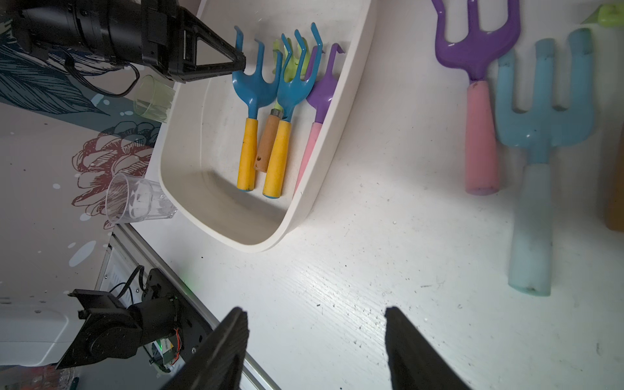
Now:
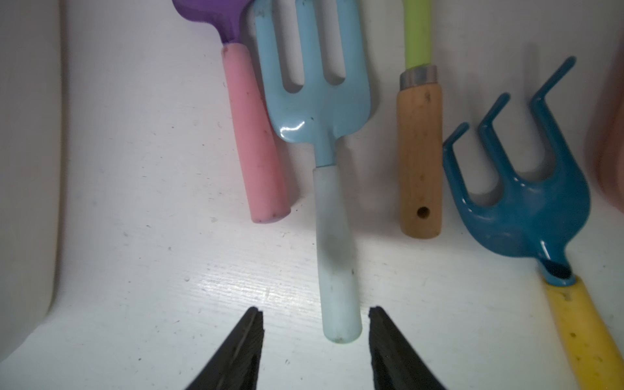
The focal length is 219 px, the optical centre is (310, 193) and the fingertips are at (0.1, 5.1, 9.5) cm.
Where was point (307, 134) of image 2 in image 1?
[525, 141]
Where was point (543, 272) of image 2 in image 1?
out of view
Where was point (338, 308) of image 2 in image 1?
[535, 266]
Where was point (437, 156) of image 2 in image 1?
out of view
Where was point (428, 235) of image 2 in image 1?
out of view
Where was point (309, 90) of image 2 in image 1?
[534, 113]
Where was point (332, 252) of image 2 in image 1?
[531, 226]
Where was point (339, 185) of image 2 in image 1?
[549, 179]
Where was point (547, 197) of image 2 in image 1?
out of view
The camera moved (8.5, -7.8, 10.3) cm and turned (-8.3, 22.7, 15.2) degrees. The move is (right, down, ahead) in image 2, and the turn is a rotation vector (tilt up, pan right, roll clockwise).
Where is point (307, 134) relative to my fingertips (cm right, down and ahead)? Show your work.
Same point in image 1: (525, 141)
Lens distortion: small
Without the rotation = (525, 141) rotated by (8.3, -22.7, -15.2) degrees = (385, 87)
Disparity in x = 385 - 307 = 78 px
Pixels from centre = 385 - 310 = 75 px
Depth = (focal length * move right - pixels from centre * move ahead) / disparity = (219 * 8.5 - 75 * 10.3) / 78 = (1861.5 - 772.5) / 78 = 1089 / 78 = 14.0 cm
Right of the camera: about -0.2 cm
Down from the camera: about -3.5 cm
From the fingertips = (right, down, depth) - fingertips = (-0.2, -3.5, 14.0) - (0.1, 5.1, 9.5) = (-0.3, -8.6, 4.5) cm
Would closing now pinch that exact spot? no
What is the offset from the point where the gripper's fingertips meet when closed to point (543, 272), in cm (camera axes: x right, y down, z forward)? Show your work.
Same point in image 1: out of view, so can't triangulate
Depth: about 13.4 cm
Right of the camera: about 14.3 cm
Down from the camera: about 4.5 cm
From the fingertips = (right, down, depth) - fingertips = (14.3, 4.5, 13.4) - (0.1, 5.1, 9.5) = (14.2, -0.6, 3.9) cm
Would closing now pinch that exact spot? no
